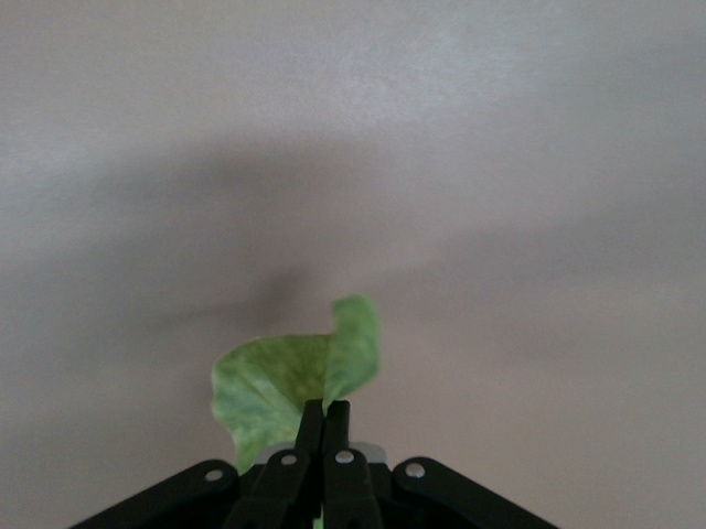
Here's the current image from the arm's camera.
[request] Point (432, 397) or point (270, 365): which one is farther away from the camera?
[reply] point (432, 397)
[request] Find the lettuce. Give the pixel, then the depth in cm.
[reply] (292, 380), 17 cm
